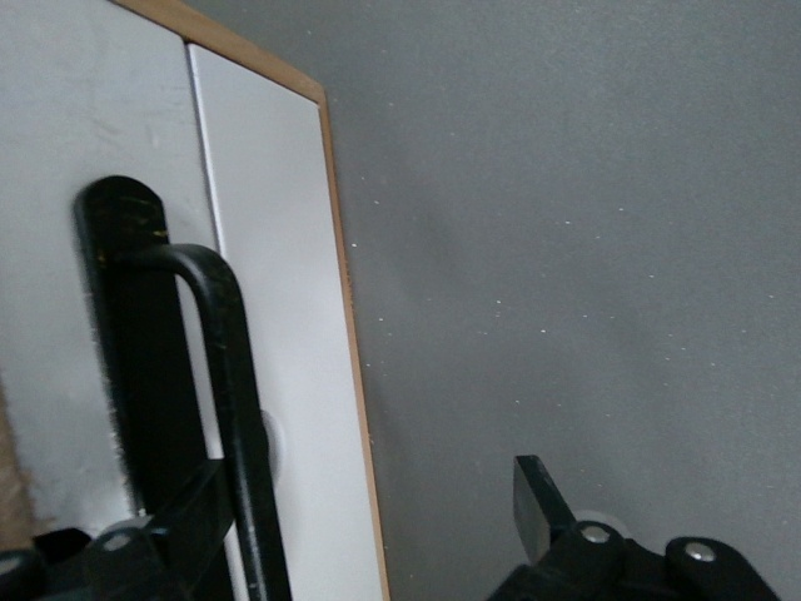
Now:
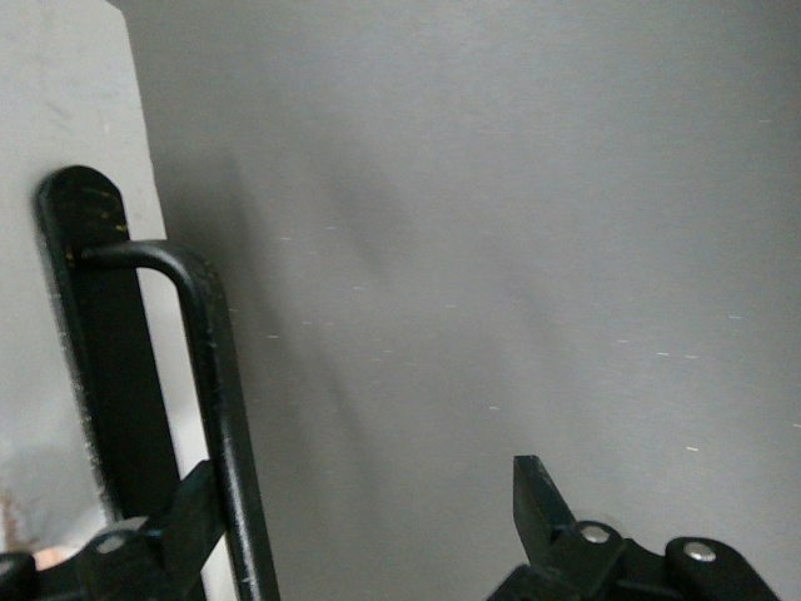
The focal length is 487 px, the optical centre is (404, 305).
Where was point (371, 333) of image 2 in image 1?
[660, 331]
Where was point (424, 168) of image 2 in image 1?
[745, 137]
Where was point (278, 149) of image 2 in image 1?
[562, 126]
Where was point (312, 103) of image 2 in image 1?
[606, 72]
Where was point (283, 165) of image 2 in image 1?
[567, 144]
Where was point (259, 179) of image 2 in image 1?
[537, 160]
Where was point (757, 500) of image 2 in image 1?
out of view
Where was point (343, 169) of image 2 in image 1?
[640, 144]
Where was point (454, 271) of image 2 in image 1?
[777, 258]
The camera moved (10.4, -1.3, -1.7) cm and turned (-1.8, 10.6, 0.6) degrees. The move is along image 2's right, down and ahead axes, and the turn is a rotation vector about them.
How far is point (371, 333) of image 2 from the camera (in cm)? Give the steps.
In image 1: (660, 331)
Lens distortion: small
With the camera's turn undone = (660, 331) rotated by (1.8, -10.6, -0.6) degrees = (554, 312)
Shift in x = 554 − 371 = 183 px
Pixels from centre = 554 − 404 = 150 px
Depth = (focal length × move right − pixels from centre × move ahead) / shift = (487 × 10.4 − 150 × (-1.7)) / 183 = (5064.8 − (-255)) / 183 = 5319.8 / 183 = 29.1 cm
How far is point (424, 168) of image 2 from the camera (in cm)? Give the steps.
In image 1: (745, 137)
Lens distortion: small
With the camera's turn undone = (745, 137) rotated by (1.8, -10.6, -0.6) degrees = (626, 135)
Shift in x = 626 − 424 = 202 px
Pixels from centre = 626 − 404 = 222 px
Depth = (focal length × move right − pixels from centre × move ahead) / shift = (487 × 10.4 − 222 × (-1.7)) / 202 = (5064.8 − (-377.4)) / 202 = 5442.2 / 202 = 26.9 cm
